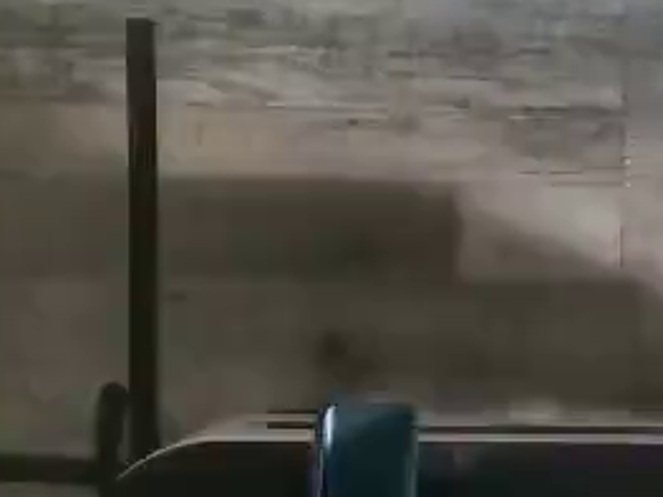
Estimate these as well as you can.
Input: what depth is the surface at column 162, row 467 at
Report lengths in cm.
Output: About 67.7 cm
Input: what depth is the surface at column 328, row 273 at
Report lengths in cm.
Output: About 100.9 cm
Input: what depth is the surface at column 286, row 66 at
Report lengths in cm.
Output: About 101.0 cm
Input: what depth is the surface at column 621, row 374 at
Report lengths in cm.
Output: About 97.8 cm
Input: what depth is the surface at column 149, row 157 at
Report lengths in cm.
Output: About 102.7 cm
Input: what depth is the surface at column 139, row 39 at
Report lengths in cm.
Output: About 102.5 cm
